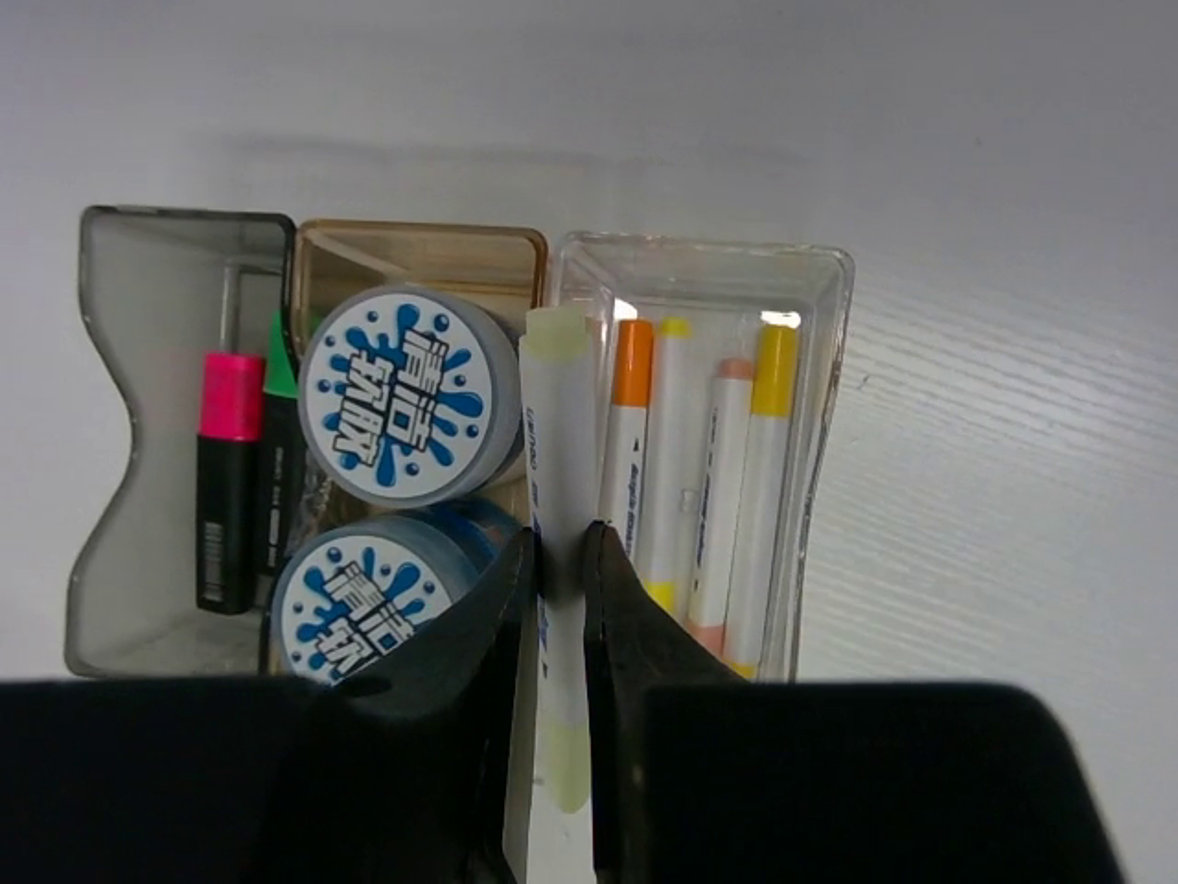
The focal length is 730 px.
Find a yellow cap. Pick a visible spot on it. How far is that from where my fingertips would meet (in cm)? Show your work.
Where the fingertips would meet: pixel (567, 541), depth ≈ 14.9 cm
Yellow cap: pixel (779, 339), depth ≈ 24.2 cm
Ahead = object depth - fingertip depth = 24.2 - 14.9 = 9.3 cm
Right of the fingertips ≈ 6.7 cm
Down from the fingertips ≈ -5.5 cm
Distance = √(ahead² + right² + down²) = √(9.3² + 6.7² + (-5.5)²) = 12.7 cm
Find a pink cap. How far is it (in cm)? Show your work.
Pixel: (230, 400)
Edge pixels: (229, 440), (236, 353)
Span in the image = √((236 - 229)² + (440 - 353)²) = 87 px
Actual span ≈ 3.3 cm
Distance = focal length · actual span / span in the image = 730 · 3.3 / 87 = 27.7 cm
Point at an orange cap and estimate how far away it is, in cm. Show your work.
Pixel: (635, 332)
Edge pixels: (630, 406), (636, 318)
Span in the image = √((636 - 630)² + (406 - 318)²) = 88 px
Actual span ≈ 3.0 cm
Distance = focal length · actual span / span in the image = 730 · 3.0 / 88 = 24.9 cm
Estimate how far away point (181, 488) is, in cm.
28.4
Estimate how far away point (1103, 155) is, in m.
0.225
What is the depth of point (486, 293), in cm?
20.5
